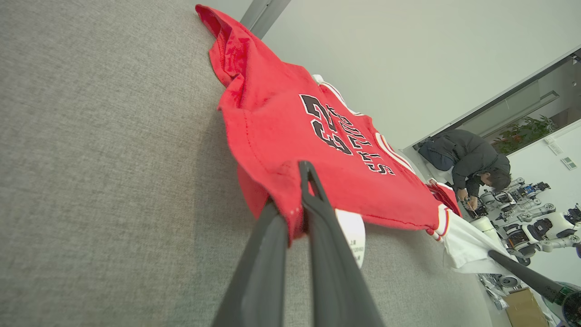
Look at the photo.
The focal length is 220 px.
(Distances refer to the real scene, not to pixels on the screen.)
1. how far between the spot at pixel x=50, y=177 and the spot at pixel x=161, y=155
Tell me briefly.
Roughly 5.3 centimetres.
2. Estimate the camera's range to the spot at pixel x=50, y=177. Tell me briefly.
Roughly 9.9 centimetres from the viewpoint.
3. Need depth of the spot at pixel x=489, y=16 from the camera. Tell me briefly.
The spot at pixel x=489, y=16 sits about 69.2 centimetres away.
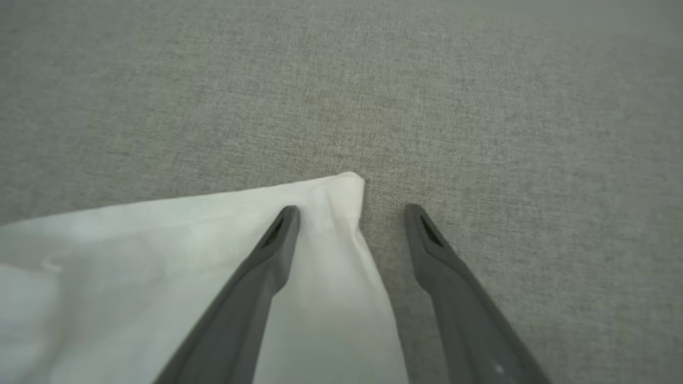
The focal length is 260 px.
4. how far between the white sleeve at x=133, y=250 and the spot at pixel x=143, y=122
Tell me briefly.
Roughly 5.3 centimetres.
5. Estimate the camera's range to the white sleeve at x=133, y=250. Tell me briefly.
Roughly 9.5 centimetres from the viewpoint.
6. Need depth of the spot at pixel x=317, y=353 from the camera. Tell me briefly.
The spot at pixel x=317, y=353 sits about 9.0 centimetres away.
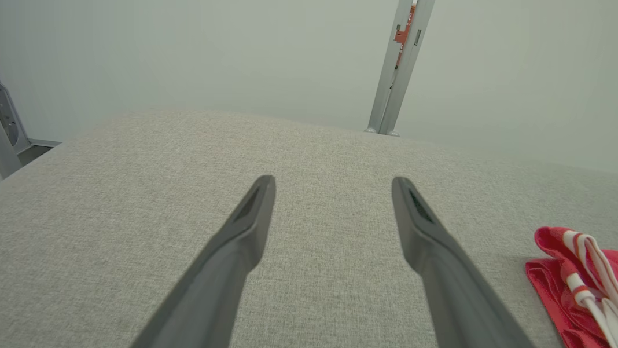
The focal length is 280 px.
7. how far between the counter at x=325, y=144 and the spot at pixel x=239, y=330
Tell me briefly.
Roughly 25.4 centimetres.
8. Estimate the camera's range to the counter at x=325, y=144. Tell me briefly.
Roughly 38.0 centimetres from the viewpoint.
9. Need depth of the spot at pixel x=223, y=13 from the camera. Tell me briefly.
The spot at pixel x=223, y=13 sits about 64.4 centimetres away.
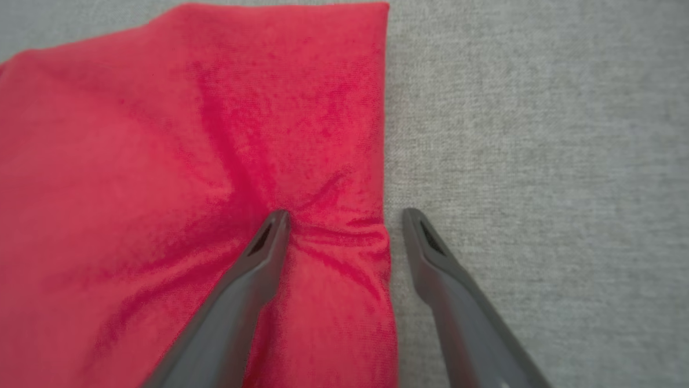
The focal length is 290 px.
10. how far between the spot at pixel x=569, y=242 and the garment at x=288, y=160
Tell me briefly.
Roughly 9.1 centimetres.
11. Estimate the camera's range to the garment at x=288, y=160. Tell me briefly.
Roughly 10.0 centimetres from the viewpoint.
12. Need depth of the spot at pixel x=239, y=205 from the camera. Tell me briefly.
The spot at pixel x=239, y=205 sits about 9.7 centimetres away.
